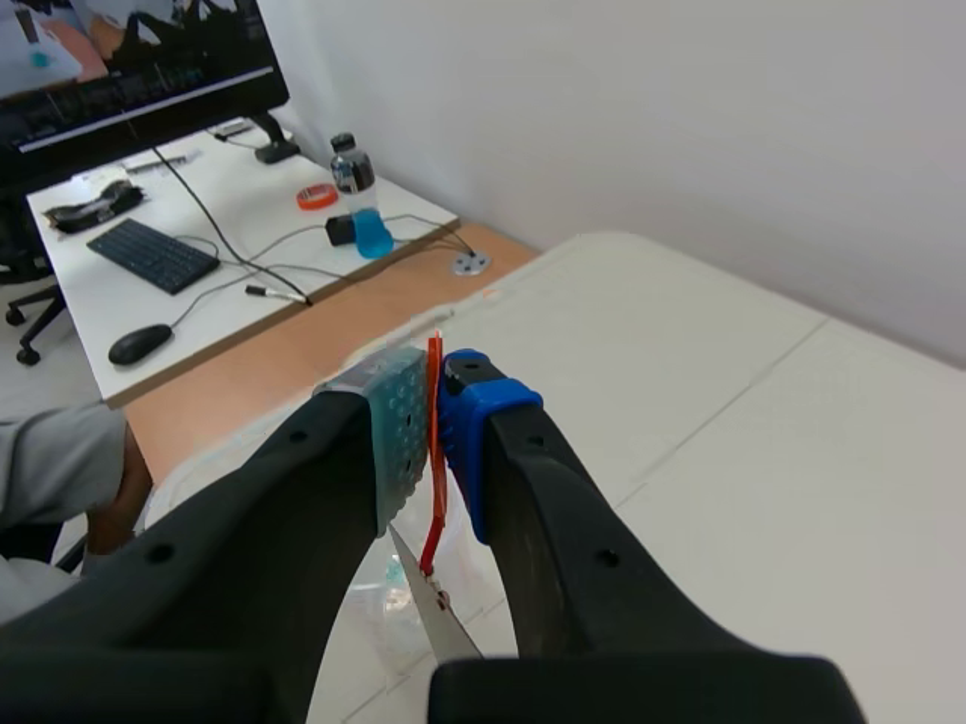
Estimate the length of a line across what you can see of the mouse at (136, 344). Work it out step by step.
True span ≈ 10.2 cm
Edges: (112, 361), (166, 325)
Apparent span = √((166 − 112)² + (361 − 325)²) = 65 px
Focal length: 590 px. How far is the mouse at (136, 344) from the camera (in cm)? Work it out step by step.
Depth = focal length × true span ÷ apparent span = 590 × 10.2 ÷ 65 = 92.6 cm
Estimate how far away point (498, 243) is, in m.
1.110
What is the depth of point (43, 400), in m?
2.152
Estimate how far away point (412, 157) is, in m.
1.240
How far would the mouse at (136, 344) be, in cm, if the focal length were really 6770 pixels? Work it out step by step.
Depth = focal length × true span ÷ apparent span = 6770 × 10.2 ÷ 65 = 1062.4 cm
